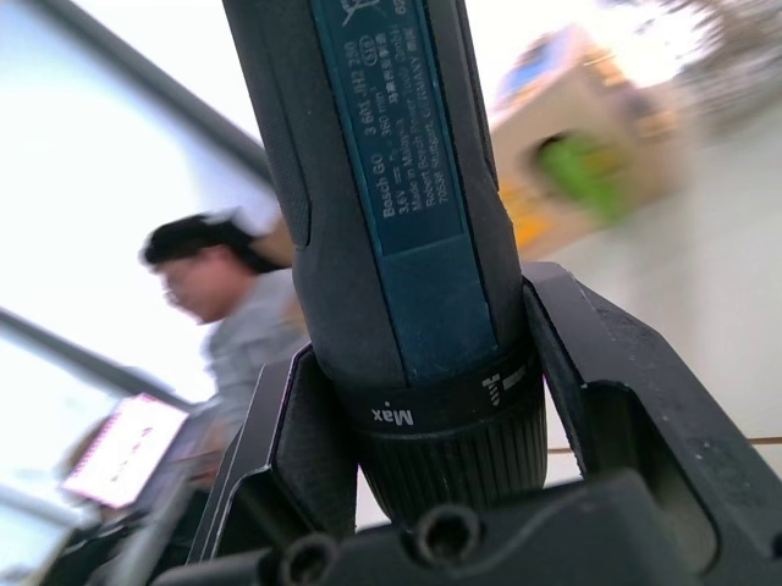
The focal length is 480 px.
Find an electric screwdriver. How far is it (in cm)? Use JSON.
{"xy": [364, 88], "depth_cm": 5.9}
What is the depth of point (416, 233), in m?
0.064
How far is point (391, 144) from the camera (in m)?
0.061
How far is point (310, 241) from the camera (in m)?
0.067
